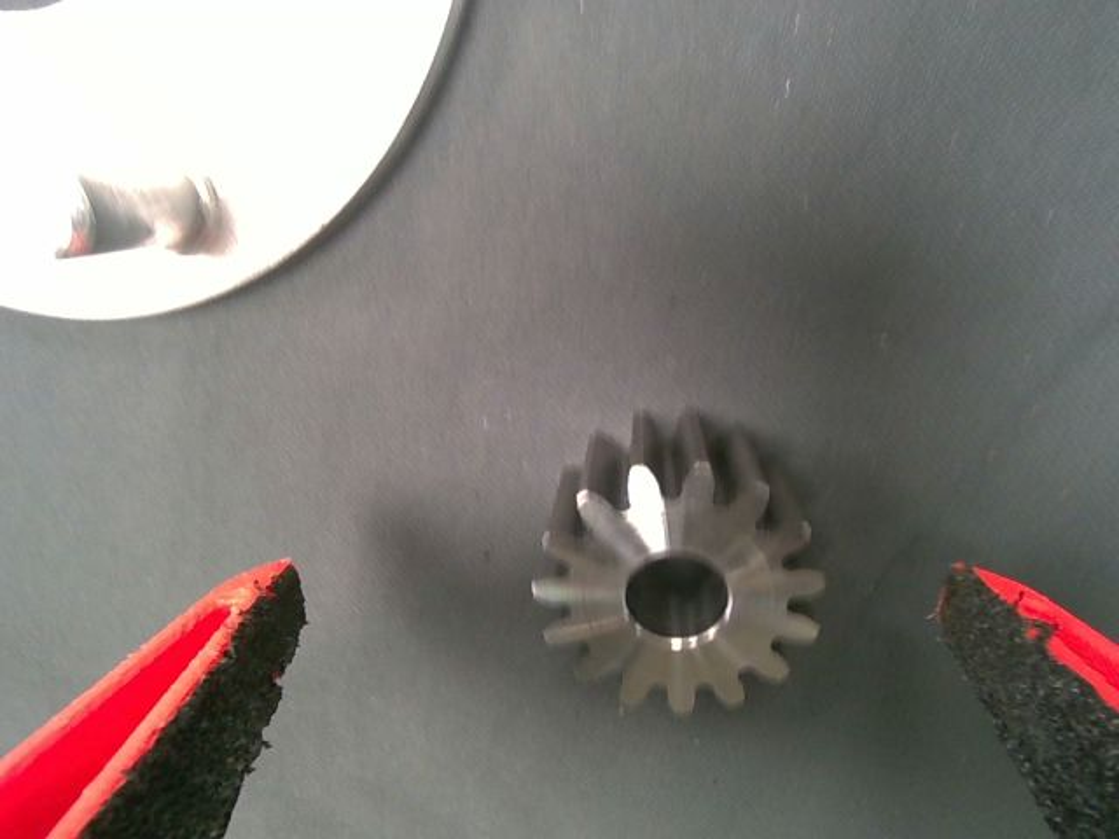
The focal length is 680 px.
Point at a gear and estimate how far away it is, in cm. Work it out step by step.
Position in the image: (677, 586)
Edges: (544, 545), (823, 581)
Apparent size = √((823 - 544)² + (581 - 545)²) = 281 px
Physical size ≈ 4.2 cm
Distance from the camera = focal length × physical size / apparent size = 680 × 4.2 / 281 = 10.2 cm
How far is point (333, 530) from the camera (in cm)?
12.6
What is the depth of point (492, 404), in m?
0.115
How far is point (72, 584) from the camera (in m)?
0.135
